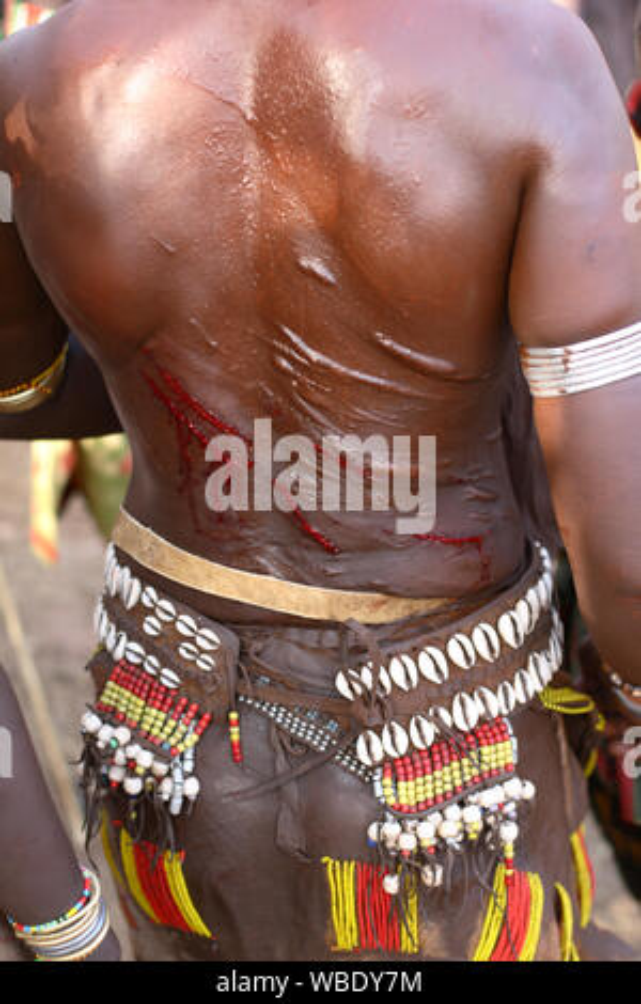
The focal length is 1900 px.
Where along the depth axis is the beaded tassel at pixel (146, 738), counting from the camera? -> 137.9 centimeters
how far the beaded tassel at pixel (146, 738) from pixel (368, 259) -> 40.0 centimeters
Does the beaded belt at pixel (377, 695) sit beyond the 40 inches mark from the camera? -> yes
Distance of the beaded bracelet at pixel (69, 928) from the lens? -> 129.9 centimeters
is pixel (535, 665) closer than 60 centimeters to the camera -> no
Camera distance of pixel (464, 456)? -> 133.1 centimeters
